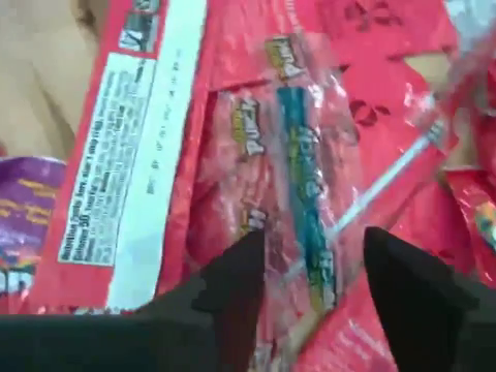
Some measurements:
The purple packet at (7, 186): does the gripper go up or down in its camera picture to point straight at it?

Up.

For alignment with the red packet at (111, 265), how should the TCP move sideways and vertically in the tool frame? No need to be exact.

Left 71 millimeters, down 8 millimeters.

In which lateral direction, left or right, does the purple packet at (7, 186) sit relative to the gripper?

Left.

